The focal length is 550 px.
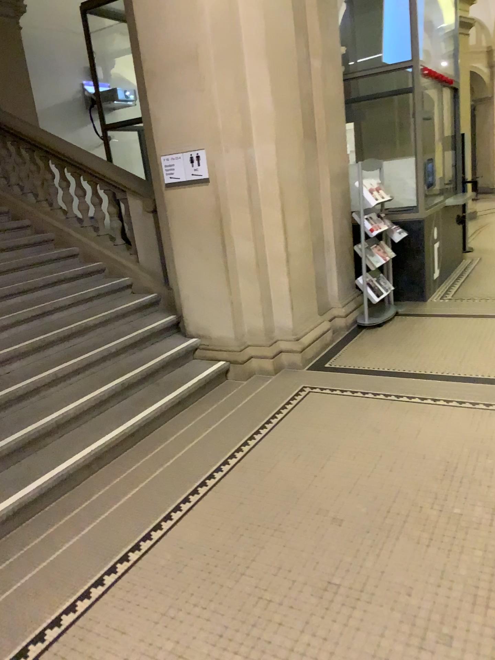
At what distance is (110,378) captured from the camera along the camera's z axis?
13.0ft

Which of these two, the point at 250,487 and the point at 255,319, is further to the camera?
the point at 255,319

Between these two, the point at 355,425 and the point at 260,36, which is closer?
the point at 355,425

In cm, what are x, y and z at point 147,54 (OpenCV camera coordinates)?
(-74, -201, 408)

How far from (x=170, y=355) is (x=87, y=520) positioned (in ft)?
6.01

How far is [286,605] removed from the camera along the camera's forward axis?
2.06 metres

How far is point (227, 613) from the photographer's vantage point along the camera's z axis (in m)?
2.06

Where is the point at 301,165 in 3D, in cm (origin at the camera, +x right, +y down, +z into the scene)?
(49, -139, 482)

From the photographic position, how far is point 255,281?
451cm

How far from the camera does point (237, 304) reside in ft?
14.6

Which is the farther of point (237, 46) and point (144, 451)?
point (237, 46)

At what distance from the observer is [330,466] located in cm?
299

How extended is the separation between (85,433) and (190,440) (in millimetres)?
660

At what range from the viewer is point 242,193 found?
4348mm

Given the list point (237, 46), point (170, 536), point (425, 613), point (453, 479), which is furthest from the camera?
point (237, 46)

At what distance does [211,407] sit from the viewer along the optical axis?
3990 mm

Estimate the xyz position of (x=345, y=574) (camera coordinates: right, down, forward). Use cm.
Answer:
(40, 101, 219)

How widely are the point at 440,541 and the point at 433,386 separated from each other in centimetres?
168

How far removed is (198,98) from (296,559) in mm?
3247

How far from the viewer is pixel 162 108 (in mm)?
4129

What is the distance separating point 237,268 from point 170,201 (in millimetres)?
753

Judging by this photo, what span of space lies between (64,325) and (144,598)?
2668mm

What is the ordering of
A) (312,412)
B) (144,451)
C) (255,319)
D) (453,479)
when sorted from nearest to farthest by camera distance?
(453,479), (144,451), (312,412), (255,319)
